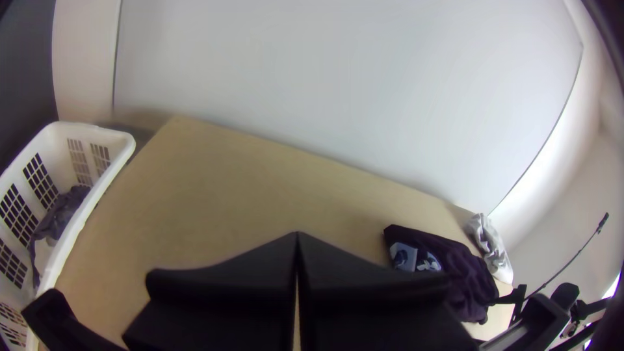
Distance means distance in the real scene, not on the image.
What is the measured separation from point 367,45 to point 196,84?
1.635 ft

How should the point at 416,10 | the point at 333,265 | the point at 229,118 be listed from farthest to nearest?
the point at 229,118, the point at 416,10, the point at 333,265

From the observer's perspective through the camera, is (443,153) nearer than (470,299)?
No

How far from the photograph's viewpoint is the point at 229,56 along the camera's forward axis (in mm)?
529

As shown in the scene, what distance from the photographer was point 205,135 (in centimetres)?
49.9

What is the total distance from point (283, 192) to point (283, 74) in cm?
33.2

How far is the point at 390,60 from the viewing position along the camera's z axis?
0.51 metres

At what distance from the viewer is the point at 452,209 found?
665 millimetres

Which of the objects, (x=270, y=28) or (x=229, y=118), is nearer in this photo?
(x=270, y=28)

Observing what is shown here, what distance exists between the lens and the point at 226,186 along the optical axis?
1.346ft

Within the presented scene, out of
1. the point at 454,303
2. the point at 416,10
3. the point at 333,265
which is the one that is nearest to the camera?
the point at 333,265

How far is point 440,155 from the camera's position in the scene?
69.7 centimetres

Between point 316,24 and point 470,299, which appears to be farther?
point 316,24

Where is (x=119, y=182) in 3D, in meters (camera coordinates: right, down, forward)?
(-0.324, 0.006, 0.318)

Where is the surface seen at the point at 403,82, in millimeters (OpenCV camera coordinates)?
(307, -281, 549)

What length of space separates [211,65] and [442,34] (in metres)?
0.67

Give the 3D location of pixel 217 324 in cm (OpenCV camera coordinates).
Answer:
(-1.7, 3.1, 3.9)

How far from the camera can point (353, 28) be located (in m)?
0.47

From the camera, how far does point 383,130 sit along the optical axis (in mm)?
658

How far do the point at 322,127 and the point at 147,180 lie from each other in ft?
1.64

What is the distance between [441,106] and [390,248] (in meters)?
0.50

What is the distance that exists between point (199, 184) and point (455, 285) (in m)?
0.54

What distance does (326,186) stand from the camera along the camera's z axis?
0.51 metres
